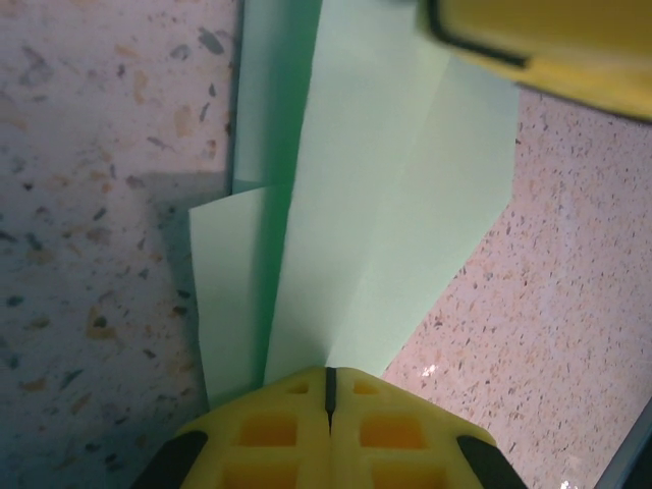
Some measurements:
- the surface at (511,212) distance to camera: 5 inches.
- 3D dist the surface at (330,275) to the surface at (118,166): 2 inches.
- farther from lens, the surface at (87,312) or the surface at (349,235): The surface at (349,235).
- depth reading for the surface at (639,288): 10 inches.
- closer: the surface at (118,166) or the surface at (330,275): The surface at (118,166).
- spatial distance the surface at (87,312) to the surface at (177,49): 2 inches.
